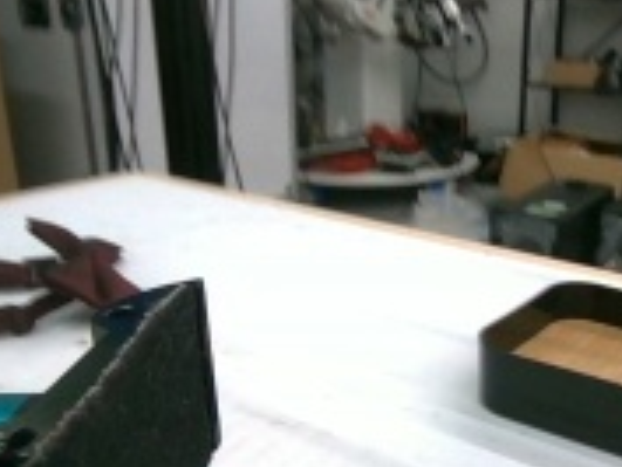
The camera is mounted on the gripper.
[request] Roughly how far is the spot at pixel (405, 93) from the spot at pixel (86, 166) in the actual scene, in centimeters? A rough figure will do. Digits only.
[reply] 173
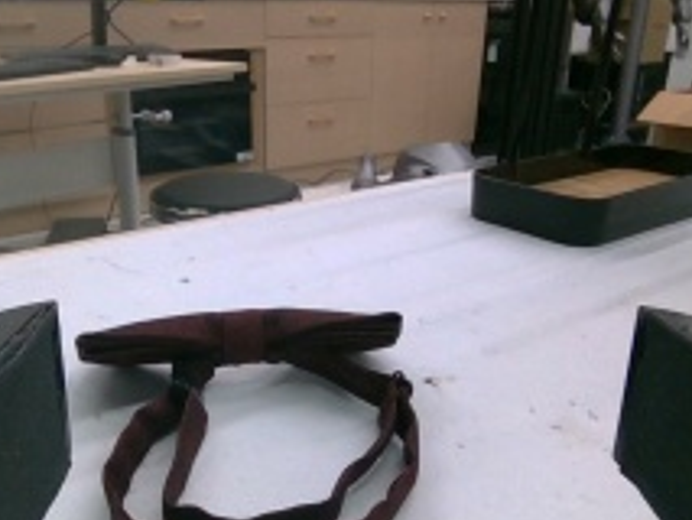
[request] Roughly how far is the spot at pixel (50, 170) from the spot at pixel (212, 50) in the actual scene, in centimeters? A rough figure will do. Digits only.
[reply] 109
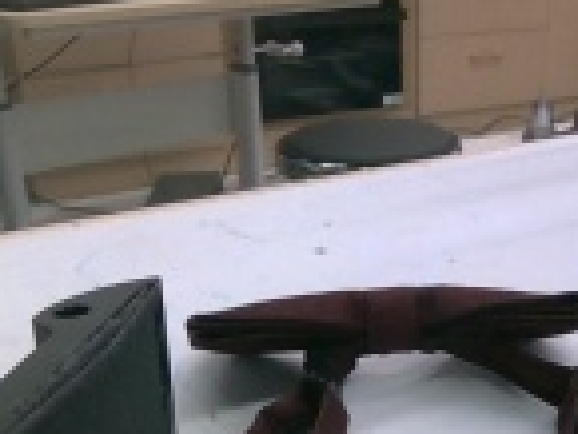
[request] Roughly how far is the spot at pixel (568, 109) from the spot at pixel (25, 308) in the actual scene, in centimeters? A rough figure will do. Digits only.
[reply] 320
